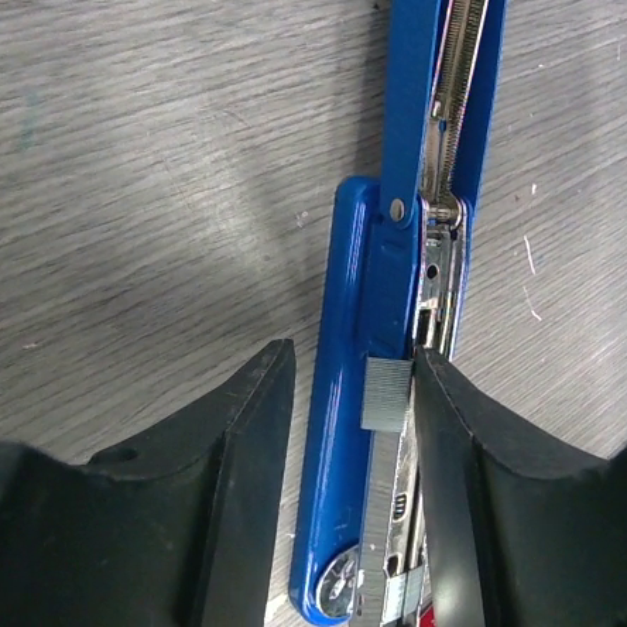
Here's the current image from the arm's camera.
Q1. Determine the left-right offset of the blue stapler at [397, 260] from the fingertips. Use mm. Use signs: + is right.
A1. 12

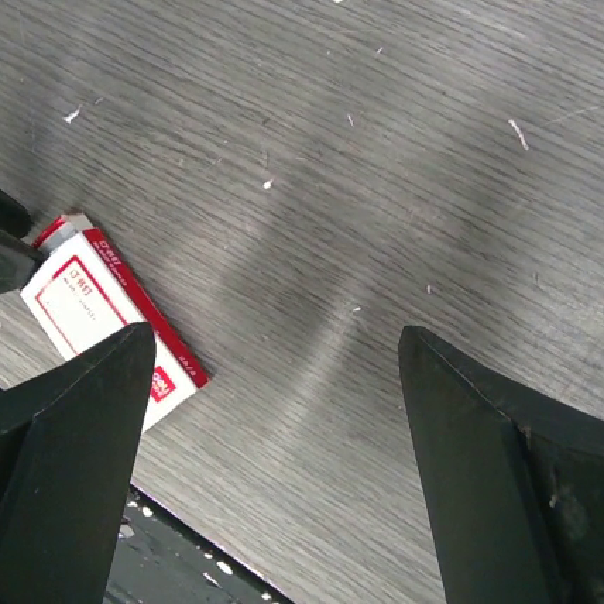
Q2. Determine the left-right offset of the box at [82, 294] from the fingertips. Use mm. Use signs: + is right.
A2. -68

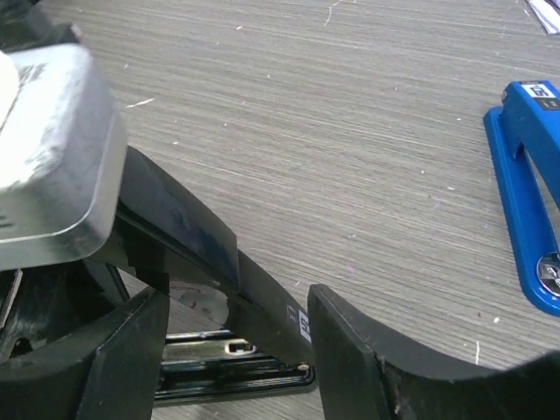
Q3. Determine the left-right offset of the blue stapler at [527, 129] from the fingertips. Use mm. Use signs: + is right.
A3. 174

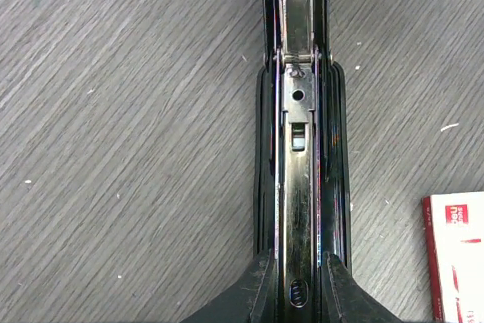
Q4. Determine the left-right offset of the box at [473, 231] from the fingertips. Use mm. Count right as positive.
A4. 75

